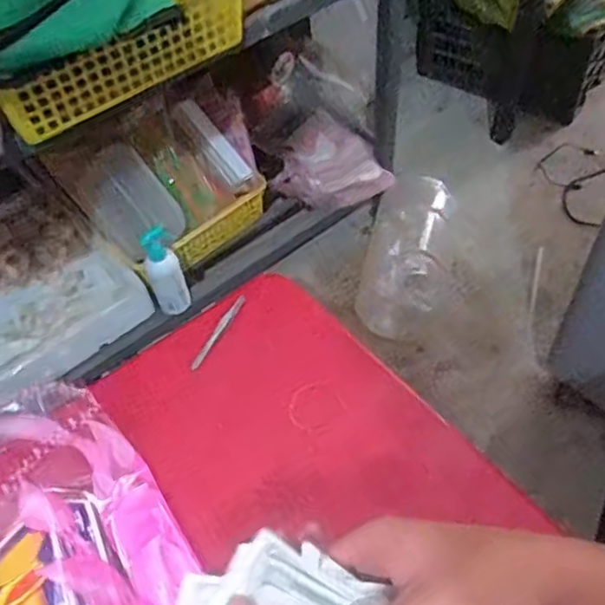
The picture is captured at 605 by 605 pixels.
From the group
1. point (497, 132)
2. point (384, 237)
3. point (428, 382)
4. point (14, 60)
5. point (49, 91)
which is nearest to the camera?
point (14, 60)

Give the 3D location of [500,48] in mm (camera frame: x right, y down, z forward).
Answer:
(433, -557, 1386)

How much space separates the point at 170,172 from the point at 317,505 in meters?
0.712

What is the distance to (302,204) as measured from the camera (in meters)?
1.226

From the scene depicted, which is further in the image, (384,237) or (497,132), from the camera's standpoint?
(497,132)

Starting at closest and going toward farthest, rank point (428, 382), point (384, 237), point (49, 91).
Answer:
1. point (49, 91)
2. point (428, 382)
3. point (384, 237)

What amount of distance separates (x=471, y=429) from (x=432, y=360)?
13.5cm

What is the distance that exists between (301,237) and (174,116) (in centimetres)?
32.9

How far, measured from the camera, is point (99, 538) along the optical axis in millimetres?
449

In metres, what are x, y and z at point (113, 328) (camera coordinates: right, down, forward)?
(-0.309, 0.042, 1.040)

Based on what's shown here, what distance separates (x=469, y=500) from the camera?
0.492 metres

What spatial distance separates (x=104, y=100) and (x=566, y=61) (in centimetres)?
104.4

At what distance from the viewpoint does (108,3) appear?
57.3 cm

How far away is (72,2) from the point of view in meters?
0.564

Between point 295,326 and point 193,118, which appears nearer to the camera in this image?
point 295,326

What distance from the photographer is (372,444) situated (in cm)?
52.4

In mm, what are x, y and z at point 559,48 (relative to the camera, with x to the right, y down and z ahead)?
(532, -525, 1312)

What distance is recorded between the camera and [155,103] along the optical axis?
1.056m

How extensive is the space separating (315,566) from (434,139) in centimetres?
143.4

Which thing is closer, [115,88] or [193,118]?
[115,88]

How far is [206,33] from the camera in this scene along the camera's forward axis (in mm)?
730

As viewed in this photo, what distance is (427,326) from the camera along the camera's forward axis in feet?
3.721

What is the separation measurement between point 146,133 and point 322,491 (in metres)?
0.738
